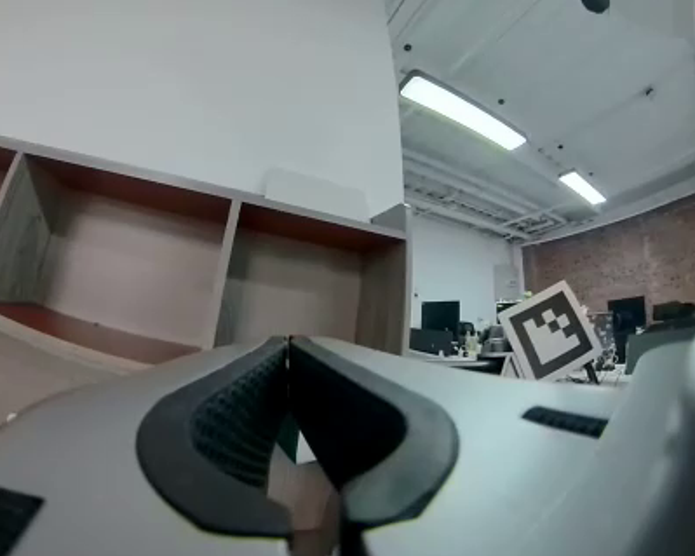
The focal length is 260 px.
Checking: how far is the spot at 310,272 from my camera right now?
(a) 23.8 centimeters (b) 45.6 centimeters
b
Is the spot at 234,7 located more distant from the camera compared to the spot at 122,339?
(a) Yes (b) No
a
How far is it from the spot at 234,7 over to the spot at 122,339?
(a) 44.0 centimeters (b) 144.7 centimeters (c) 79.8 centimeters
c
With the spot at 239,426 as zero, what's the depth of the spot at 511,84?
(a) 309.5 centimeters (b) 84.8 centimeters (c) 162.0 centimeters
c
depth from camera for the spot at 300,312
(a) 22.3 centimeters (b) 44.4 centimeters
b
